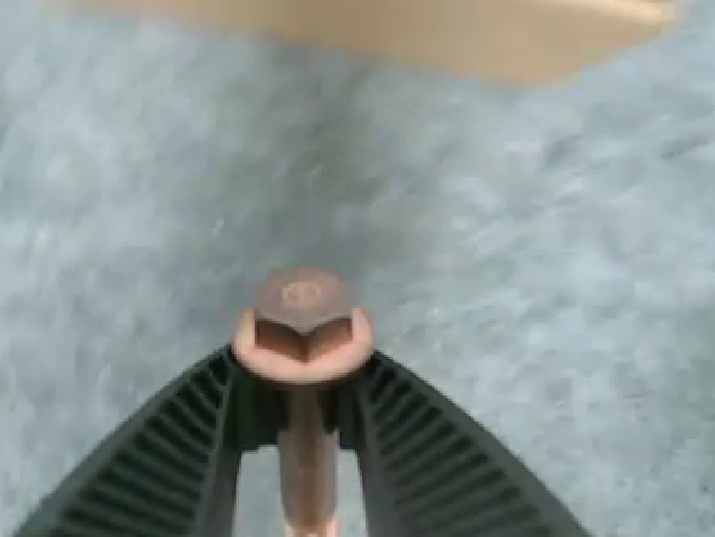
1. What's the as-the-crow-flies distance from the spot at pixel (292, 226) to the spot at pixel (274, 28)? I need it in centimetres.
6.4 cm
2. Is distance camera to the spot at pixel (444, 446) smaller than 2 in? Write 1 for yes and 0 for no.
0
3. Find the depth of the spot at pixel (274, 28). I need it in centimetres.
23.3 cm
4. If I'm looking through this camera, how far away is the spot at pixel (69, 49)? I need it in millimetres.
223 mm
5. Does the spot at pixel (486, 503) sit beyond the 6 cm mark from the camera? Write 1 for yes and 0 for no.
1
